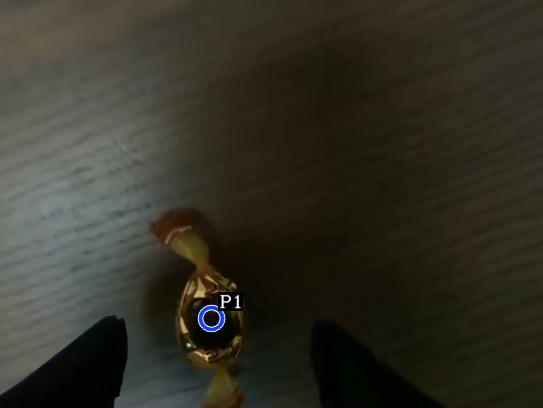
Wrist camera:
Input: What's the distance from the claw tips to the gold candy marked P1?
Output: 0.4 cm
